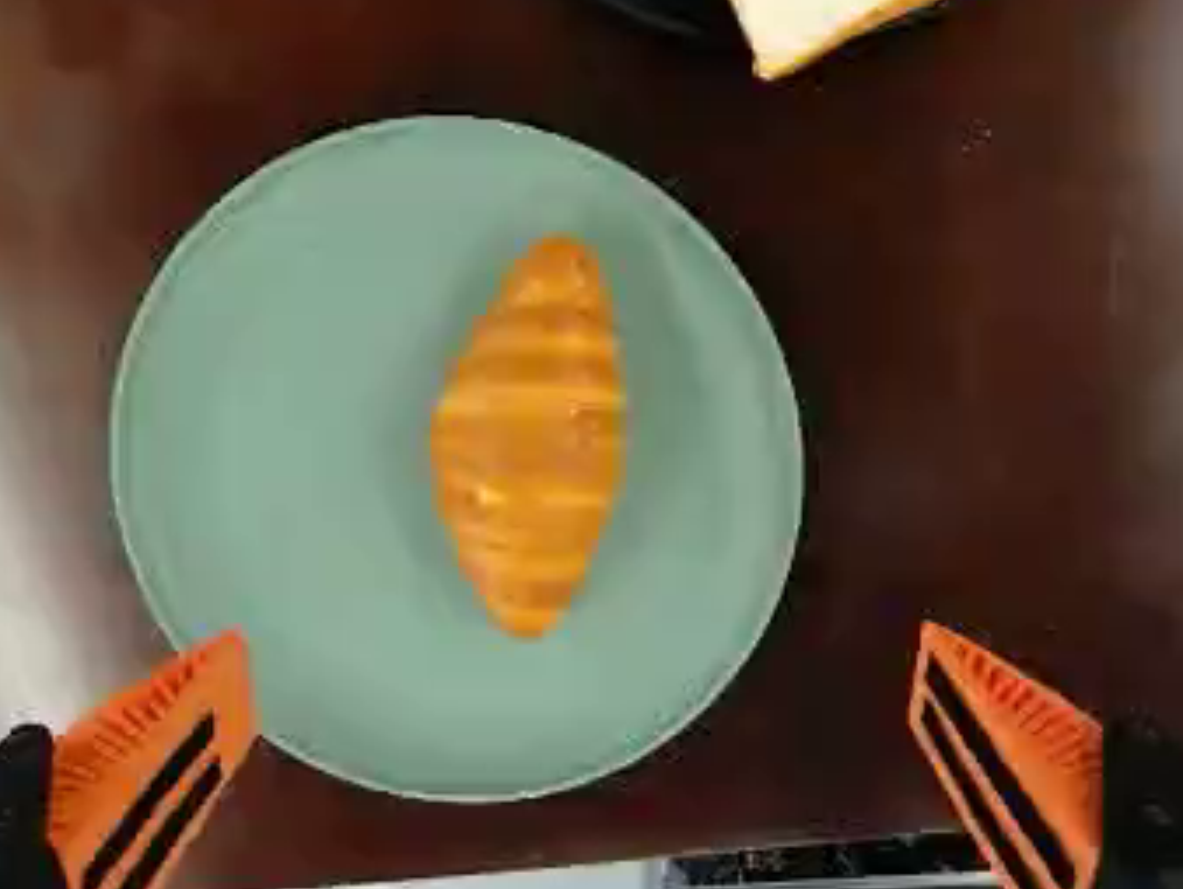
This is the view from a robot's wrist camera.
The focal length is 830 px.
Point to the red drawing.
not in frame
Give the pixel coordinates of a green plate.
<264, 537>
